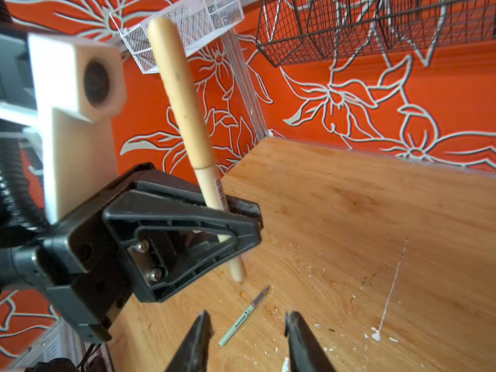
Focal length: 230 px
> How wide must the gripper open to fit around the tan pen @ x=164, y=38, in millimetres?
12 mm
